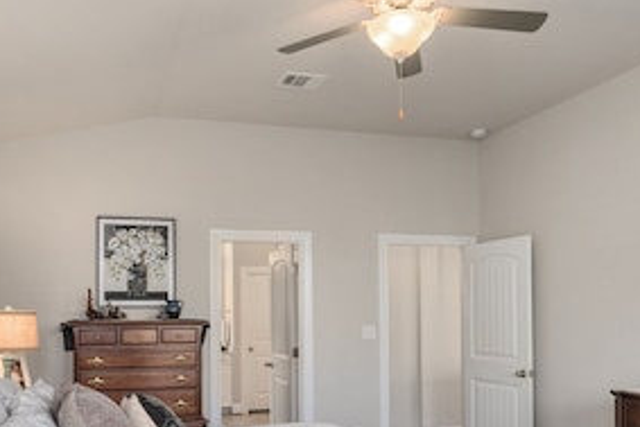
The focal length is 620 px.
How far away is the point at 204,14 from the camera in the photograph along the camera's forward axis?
3.20m

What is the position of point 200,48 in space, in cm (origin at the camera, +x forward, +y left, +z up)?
(363, 70, 91)

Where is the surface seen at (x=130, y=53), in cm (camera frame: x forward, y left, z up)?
(352, 108, 87)

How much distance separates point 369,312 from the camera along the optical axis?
532 cm

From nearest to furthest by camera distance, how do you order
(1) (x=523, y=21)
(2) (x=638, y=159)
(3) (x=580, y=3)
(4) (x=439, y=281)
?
(1) (x=523, y=21), (3) (x=580, y=3), (2) (x=638, y=159), (4) (x=439, y=281)

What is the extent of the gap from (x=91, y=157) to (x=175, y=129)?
2.26ft

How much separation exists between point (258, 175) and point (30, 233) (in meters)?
1.85

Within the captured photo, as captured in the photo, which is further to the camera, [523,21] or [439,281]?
[439,281]

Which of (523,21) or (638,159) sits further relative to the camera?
(638,159)

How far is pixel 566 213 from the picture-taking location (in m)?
4.78

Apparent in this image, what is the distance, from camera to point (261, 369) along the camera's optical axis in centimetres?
791

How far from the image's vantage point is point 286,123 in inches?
205

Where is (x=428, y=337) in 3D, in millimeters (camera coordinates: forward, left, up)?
(6621, -1109, -1341)

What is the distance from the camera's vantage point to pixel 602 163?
4513mm

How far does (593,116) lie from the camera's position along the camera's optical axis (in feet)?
15.2

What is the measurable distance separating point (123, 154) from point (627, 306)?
3.70 metres

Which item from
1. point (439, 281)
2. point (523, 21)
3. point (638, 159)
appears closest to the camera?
point (523, 21)

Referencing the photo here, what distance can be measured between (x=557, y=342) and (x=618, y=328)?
0.54 meters

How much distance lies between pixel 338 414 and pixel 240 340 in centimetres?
306

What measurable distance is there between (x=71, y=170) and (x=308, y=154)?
1925 mm

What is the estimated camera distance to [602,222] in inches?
176

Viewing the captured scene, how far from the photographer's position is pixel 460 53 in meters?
3.92

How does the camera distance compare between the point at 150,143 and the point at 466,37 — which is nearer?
the point at 466,37
